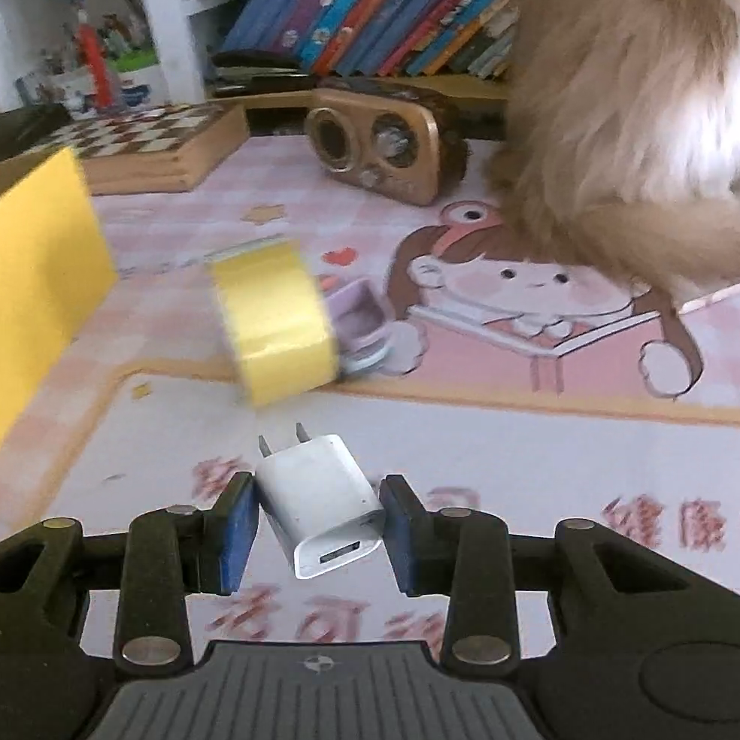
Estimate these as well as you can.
Once the picture is rotated 180 degrees, which would have the smaller top-origin y pixel value, the tape or the white USB charger?

the white USB charger

If the arm drove the camera straight at either of the white USB charger or the tape at the same speed, which would leave less time to stop before impact?

the white USB charger

Which would take more wrapping paper to cover completely, the tape or the white USB charger?

the tape

